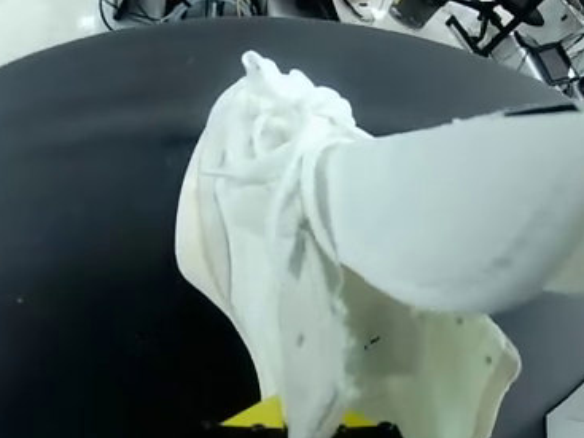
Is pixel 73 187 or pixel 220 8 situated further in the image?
pixel 220 8

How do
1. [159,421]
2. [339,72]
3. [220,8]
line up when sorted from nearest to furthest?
[159,421], [339,72], [220,8]

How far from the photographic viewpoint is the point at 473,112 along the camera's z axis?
0.29 meters

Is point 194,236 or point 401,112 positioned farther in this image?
point 401,112

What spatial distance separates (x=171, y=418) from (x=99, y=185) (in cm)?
14.7

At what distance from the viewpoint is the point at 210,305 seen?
178 mm

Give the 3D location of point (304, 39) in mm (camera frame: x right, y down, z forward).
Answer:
(11, -161, 267)

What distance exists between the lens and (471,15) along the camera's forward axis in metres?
1.86

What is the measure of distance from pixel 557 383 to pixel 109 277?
388 mm

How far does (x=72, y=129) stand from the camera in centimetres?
19.6

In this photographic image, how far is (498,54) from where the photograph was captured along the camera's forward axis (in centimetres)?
147.1

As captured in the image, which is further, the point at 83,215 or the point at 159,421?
the point at 83,215

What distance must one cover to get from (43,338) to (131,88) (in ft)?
0.59

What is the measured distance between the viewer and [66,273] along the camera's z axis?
0.543 feet

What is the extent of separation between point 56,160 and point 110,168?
4.5cm

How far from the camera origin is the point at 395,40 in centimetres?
29.8

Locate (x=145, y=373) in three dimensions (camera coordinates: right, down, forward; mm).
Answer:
(-82, 82, 158)

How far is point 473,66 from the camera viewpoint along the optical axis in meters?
0.32

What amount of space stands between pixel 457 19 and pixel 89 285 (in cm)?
232.0

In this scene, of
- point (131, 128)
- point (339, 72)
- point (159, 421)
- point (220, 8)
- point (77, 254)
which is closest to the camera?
point (159, 421)

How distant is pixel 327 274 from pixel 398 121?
199 mm

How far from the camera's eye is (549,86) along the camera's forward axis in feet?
1.26

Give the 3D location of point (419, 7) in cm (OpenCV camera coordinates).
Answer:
(63.7, -113.0, 139.8)
